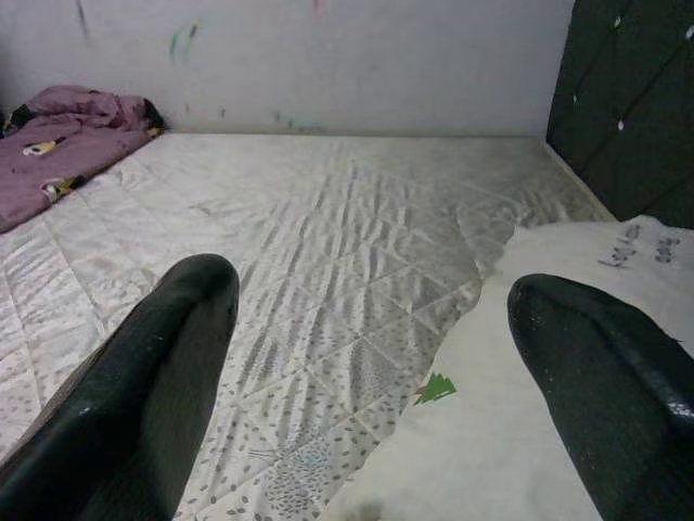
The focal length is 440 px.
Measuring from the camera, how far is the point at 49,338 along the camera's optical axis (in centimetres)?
64.1

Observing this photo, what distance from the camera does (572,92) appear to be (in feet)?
3.74

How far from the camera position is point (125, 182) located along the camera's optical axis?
112.9cm

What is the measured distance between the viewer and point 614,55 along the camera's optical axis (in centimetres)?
93.4

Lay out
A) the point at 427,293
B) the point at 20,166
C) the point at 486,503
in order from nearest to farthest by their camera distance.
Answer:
the point at 486,503, the point at 427,293, the point at 20,166

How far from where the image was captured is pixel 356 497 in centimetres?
37.2

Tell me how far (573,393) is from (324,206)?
926 mm

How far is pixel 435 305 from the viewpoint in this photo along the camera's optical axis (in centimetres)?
69.6

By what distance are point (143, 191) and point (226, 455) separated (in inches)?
31.58

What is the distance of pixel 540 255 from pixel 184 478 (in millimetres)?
591

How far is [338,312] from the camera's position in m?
0.68

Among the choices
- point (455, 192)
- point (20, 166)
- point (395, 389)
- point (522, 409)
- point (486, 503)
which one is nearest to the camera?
point (486, 503)

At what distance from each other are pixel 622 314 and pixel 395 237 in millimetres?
800

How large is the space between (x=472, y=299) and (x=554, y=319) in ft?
2.12

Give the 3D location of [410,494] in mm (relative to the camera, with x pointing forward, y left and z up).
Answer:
(340, -48, -184)

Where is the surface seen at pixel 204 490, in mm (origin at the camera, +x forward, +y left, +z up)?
(444, 147, -236)

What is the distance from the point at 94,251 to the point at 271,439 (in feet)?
1.90

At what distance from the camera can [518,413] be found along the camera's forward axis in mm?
353

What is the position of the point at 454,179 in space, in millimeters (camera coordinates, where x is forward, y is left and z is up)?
(1103, -265, 197)

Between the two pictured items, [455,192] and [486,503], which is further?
[455,192]

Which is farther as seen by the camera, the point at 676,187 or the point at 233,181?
the point at 233,181

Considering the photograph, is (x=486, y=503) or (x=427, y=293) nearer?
(x=486, y=503)

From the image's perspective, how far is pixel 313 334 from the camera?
0.64 m
